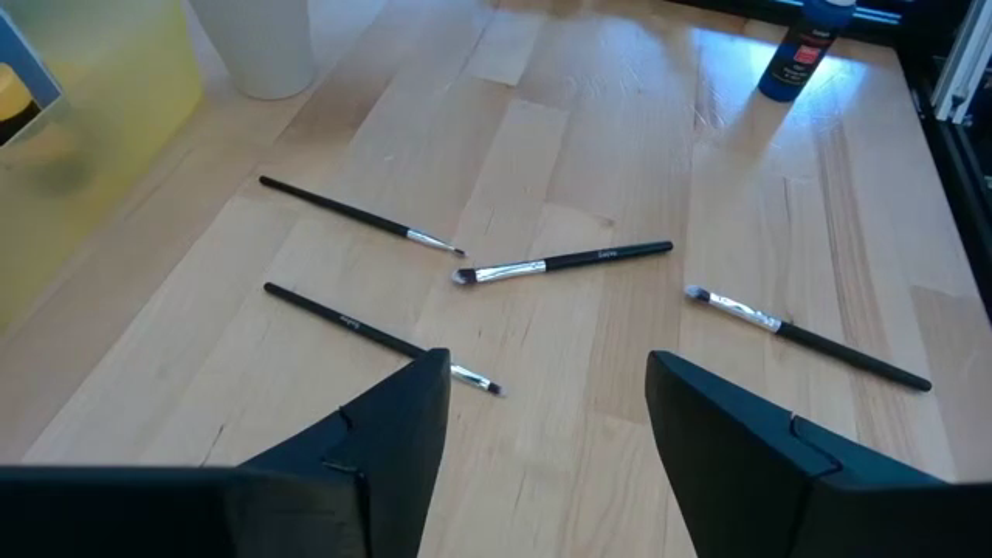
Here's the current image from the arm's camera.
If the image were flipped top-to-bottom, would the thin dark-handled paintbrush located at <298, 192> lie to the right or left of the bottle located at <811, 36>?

left

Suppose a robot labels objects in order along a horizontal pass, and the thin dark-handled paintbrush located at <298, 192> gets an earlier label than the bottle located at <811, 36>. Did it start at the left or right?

left

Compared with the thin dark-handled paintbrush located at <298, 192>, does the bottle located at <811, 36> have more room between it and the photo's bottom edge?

yes

